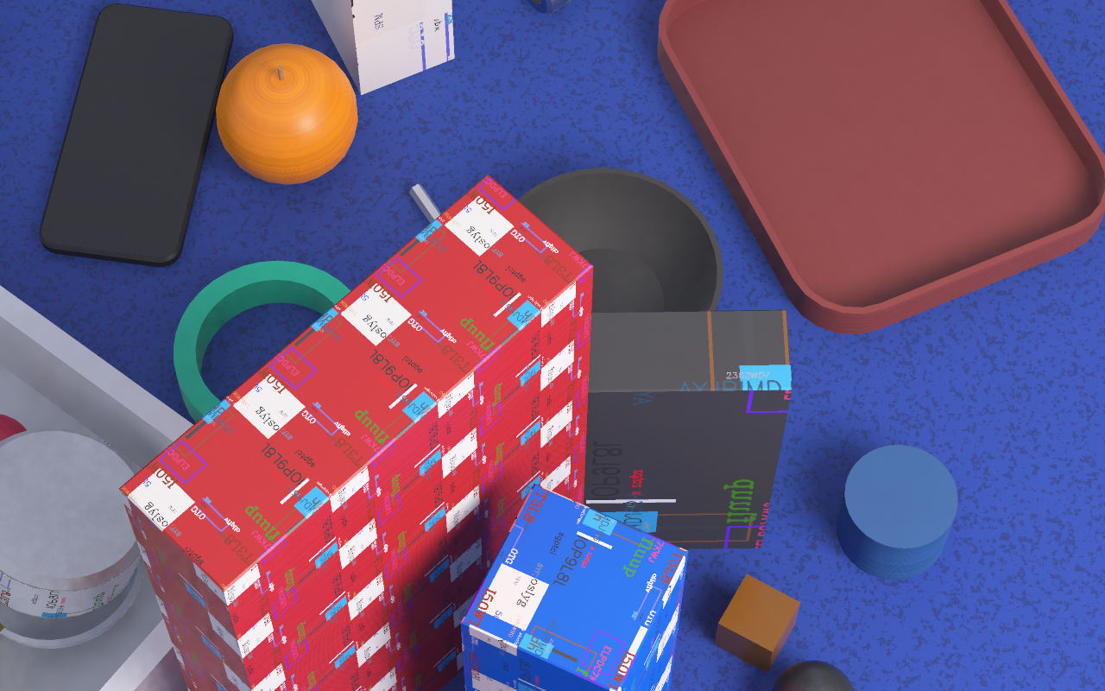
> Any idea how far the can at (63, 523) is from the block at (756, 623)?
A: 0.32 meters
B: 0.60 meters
A
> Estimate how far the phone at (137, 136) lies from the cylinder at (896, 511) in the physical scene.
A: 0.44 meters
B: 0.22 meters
A
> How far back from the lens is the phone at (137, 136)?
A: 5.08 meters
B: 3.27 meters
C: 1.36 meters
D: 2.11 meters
C
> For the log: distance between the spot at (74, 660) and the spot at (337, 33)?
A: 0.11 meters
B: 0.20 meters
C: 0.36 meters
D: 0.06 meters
C
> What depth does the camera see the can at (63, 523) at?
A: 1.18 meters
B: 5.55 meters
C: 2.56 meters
A
